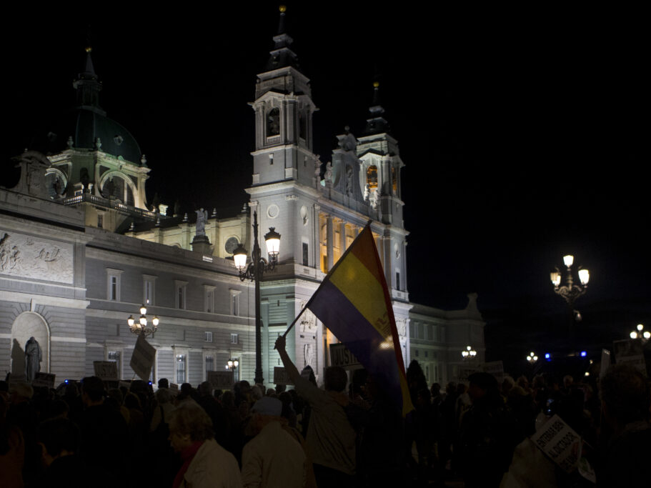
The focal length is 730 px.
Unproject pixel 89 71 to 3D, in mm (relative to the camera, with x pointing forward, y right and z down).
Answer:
(72588, -23549, -17198)

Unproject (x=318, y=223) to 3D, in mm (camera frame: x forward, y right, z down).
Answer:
(55186, -542, -1566)

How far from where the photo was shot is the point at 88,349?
118 feet

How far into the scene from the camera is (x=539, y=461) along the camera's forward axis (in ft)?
16.7

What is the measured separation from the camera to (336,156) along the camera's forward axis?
62928mm

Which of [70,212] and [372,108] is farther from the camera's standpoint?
[372,108]

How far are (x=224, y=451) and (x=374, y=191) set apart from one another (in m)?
63.2

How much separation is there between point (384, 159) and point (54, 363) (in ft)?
136

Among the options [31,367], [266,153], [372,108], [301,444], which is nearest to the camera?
[301,444]

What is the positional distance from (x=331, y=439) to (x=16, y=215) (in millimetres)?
28124

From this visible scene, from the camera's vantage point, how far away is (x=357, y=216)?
63.5 m

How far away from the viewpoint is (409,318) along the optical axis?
73.3 metres

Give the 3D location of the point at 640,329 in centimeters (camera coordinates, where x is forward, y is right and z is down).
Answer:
(3322, 1424, 387)

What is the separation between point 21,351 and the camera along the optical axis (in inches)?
985

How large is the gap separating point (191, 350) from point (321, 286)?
3665 centimetres

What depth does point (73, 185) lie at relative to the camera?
64543 millimetres

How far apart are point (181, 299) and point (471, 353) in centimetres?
4237

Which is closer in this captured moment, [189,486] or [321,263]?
[189,486]

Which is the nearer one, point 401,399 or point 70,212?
point 401,399

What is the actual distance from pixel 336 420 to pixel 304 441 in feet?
1.41

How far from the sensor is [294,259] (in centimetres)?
5207

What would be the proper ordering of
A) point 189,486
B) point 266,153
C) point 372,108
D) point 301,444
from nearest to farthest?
point 189,486
point 301,444
point 266,153
point 372,108

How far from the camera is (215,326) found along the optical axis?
46399 millimetres
